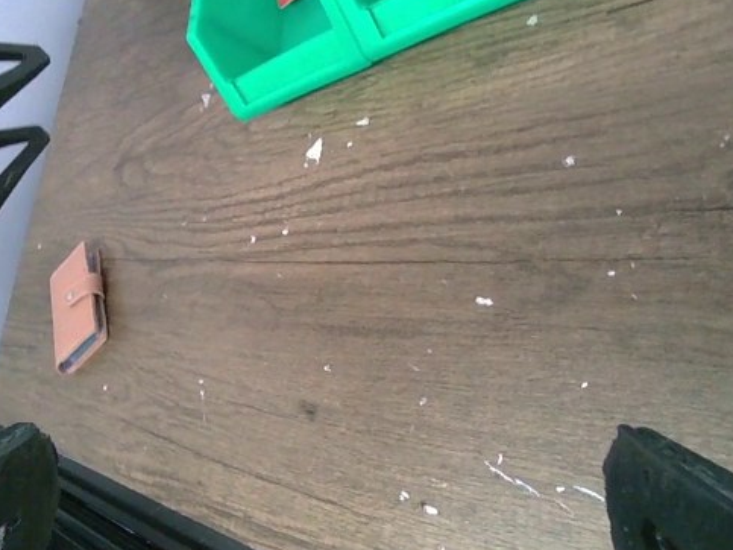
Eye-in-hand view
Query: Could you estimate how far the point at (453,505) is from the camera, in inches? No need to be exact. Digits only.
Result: 11
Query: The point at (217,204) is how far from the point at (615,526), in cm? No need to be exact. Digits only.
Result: 41
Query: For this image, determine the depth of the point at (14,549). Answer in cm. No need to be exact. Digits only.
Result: 8
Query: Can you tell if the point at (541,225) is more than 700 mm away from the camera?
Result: no
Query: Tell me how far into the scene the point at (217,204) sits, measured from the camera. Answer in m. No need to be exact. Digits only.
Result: 0.46
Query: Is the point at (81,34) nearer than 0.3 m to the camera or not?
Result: no
